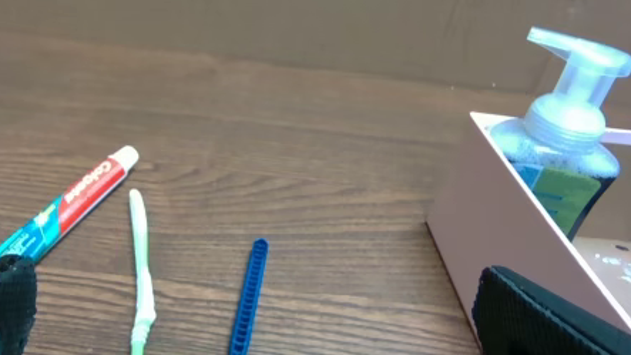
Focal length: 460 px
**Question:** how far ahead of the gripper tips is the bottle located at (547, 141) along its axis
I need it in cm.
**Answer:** 18.0 cm

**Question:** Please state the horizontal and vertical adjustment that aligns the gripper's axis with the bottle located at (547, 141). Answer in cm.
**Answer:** 18.3 cm to the right, 6.6 cm down

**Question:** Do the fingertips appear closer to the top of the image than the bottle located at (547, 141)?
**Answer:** no

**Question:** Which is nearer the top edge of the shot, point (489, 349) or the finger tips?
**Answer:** the finger tips

